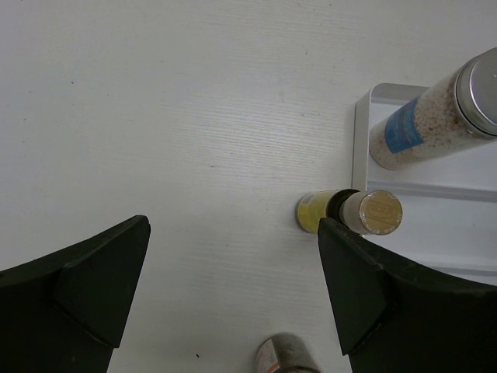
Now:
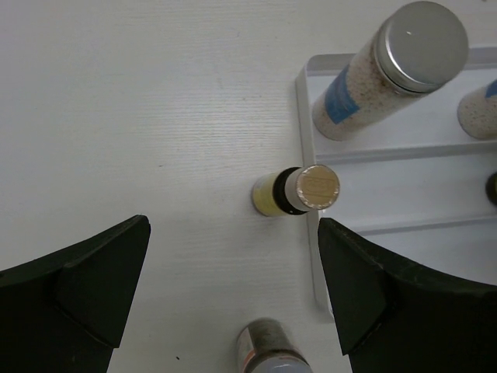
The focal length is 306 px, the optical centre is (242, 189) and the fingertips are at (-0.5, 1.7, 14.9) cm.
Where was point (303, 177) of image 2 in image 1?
[367, 200]
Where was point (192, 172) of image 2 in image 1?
[242, 178]
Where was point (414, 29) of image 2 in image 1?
out of view
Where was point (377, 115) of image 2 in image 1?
[441, 151]
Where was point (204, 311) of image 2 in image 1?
[230, 316]
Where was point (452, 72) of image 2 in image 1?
out of view
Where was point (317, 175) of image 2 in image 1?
[381, 200]
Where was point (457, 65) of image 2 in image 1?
out of view
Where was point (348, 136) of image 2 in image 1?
[402, 167]
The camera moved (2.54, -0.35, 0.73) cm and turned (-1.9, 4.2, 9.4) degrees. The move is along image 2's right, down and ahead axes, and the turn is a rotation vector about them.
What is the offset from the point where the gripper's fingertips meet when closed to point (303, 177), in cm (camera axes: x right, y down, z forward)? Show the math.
Match in image 1: (367, 200)
Lens distortion: small
Corrected for the turn = (367, 200) rotated by (1.9, -4.2, -9.4) degrees = (341, 172)
Parallax in x = 341 − 303 = 38 px
Pixels from centre = 341 − 242 = 99 px
Depth = (focal length × move right − pixels from centre × move ahead) ÷ parallax = (306 × 2.54 − 99 × 0.73) ÷ 38 = (777.24 − 72.27) ÷ 38 = 704.97 ÷ 38 = 18.6 cm
Right of the camera = (x − centre x) × depth ÷ focal length = (303 − 242) × 18.6 ÷ 306 = 3.7 cm
Down from the camera = (y − centre y) × depth ÷ focal length = (177 − 189) × 18.6 ÷ 306 = -0.7 cm
Offset = (right, down, depth) − fingertips = (3.7, -0.7, 18.6) − (-0.5, 1.7, 14.9) = (4.2, -2.4, 3.7) cm
Is that point where the fingertips would close? no
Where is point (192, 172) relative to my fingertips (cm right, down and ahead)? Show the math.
Match in image 1: (242, 178)
Lens distortion: small
Corrected for the turn = (242, 178) rotated by (1.9, -4.2, -9.4) degrees = (217, 170)
Parallax in x = 217 − 192 = 25 px
Pixels from centre = 217 − 242 = -25 px
Depth = (focal length × move right − pixels from centre × move ahead) ÷ parallax = (306 × 2.54 − (-25) × 0.73) ÷ 25 = (777.24 − (-18.25)) ÷ 25 = 795.49 ÷ 25 = 31.8 cm
Right of the camera = (x − centre x) × depth ÷ focal length = (192 − 242) × 31.8 ÷ 306 = -5.2 cm
Down from the camera = (y − centre y) × depth ÷ focal length = (172 − 189) × 31.8 ÷ 306 = -1.8 cm
Offset = (right, down, depth) − fingertips = (-5.2, -1.8, 31.8) − (-0.5, 1.7, 14.9) = (-4.7, -3.5, 16.9) cm
Is that point where the fingertips would close? no
